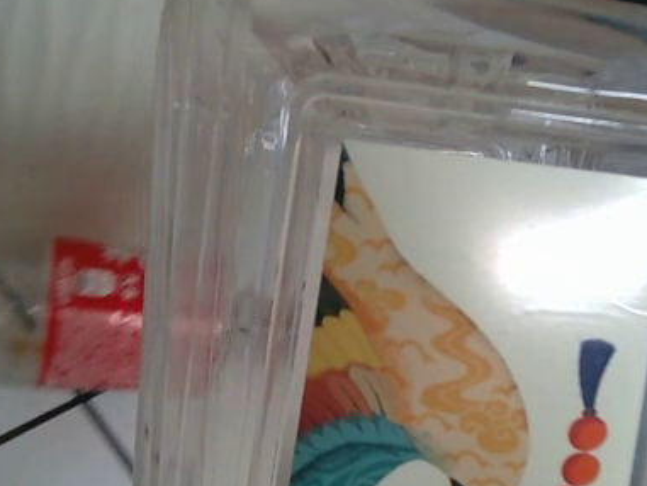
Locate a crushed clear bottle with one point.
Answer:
(73, 333)

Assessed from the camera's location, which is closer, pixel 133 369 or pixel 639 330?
pixel 639 330

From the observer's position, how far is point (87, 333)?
0.259 meters

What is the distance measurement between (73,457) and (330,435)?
0.838 ft

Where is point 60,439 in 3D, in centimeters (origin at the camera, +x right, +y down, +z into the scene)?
(-11.0, 8.2, 27.9)

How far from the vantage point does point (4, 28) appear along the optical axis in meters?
0.229

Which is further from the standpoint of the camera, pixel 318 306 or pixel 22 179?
pixel 22 179

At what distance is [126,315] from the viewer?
26.4cm

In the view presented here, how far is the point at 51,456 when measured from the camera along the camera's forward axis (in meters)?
0.273

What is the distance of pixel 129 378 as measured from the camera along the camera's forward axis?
0.276 metres

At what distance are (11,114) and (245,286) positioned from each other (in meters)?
0.234

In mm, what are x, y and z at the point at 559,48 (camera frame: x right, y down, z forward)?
(19, -15, 54)

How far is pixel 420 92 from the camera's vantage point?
2.09 inches

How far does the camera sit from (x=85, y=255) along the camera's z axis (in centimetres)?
26.7

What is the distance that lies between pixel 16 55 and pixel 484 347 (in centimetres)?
22.8

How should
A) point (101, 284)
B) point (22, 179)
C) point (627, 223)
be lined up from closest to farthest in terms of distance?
point (627, 223) → point (101, 284) → point (22, 179)

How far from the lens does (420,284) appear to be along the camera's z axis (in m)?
0.054
